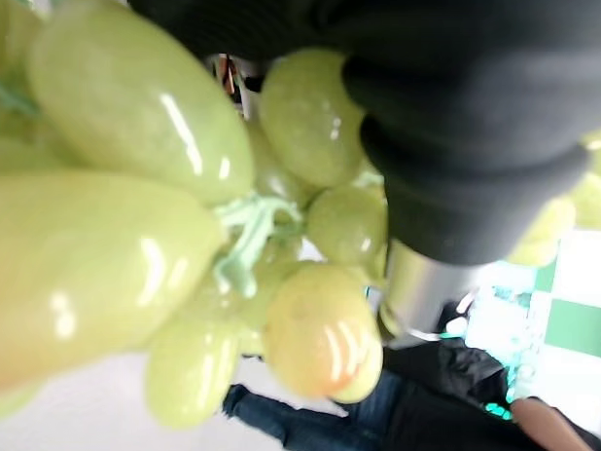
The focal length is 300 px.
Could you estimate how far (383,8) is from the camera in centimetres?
5.5

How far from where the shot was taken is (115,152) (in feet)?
0.218

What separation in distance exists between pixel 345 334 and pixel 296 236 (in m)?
0.038

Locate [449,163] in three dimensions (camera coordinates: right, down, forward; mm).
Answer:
(31, -13, 64)

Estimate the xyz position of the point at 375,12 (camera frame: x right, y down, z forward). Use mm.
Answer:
(13, -38, 56)

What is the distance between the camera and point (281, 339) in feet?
0.332

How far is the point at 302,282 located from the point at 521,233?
6.3 centimetres

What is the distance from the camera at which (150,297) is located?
0.064 meters

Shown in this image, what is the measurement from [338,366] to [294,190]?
6.2cm

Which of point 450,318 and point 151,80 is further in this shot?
point 450,318

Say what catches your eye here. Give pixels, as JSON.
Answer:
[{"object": "grapes", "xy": [132, 214]}]

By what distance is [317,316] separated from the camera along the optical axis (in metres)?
0.096

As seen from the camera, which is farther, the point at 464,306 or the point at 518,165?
the point at 464,306

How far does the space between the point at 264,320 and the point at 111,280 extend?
5.4 cm

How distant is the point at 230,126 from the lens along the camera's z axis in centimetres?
7.8

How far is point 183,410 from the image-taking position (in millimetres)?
105

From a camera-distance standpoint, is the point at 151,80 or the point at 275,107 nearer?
the point at 151,80

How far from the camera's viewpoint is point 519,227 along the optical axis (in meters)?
0.077
